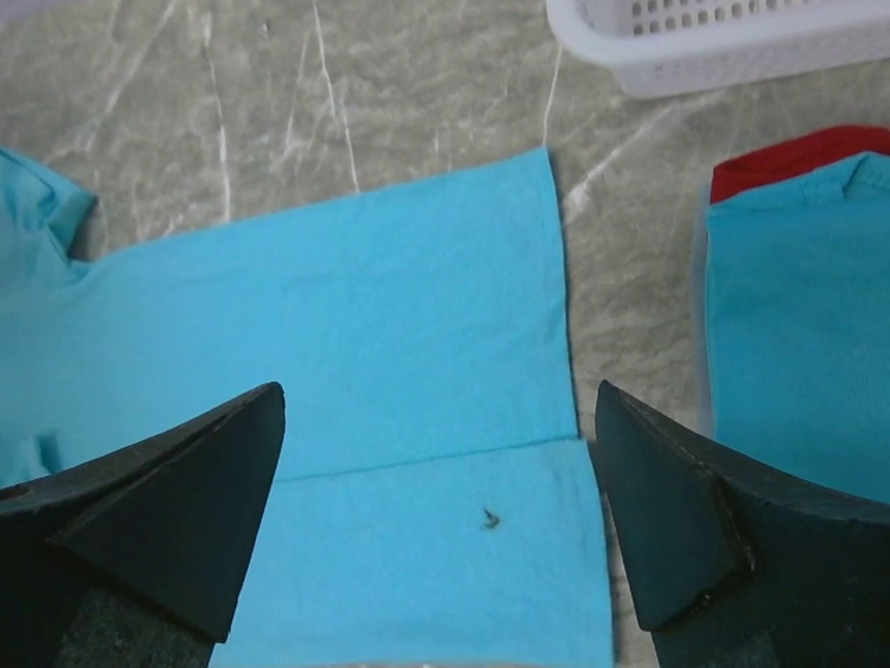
To slide the basket at pixel column 662, row 48 toward the centre of the photo, which side of it should I push, left or right?
Right

Which side edge, right or left, could the basket at pixel column 662, row 48 reach with the shorter sideways trip?
Right

